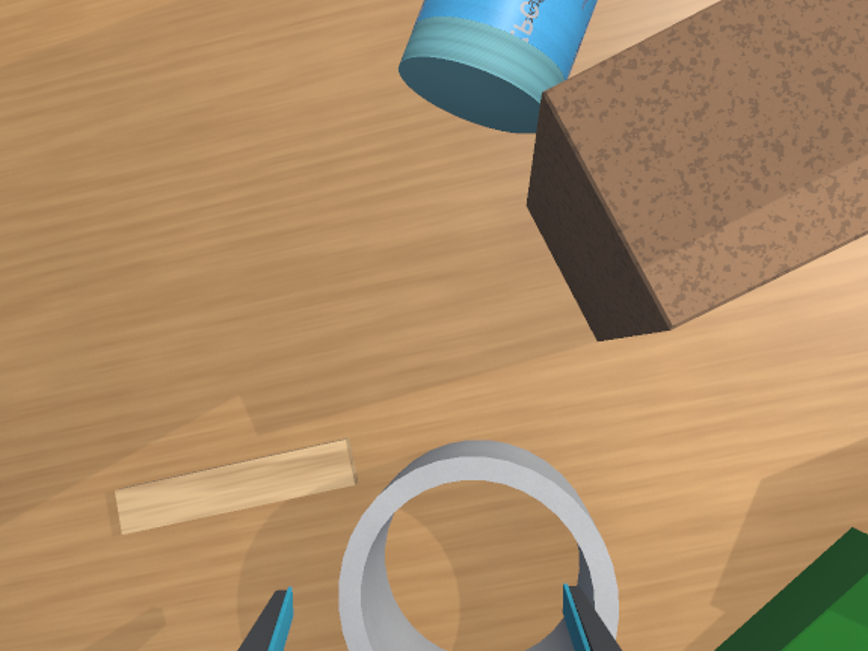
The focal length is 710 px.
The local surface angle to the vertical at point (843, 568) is 0 deg.
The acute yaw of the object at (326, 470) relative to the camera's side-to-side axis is 13 deg.
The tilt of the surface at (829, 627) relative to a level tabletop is 0 deg.
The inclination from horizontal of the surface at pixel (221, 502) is 0 deg.
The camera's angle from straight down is 6 deg.
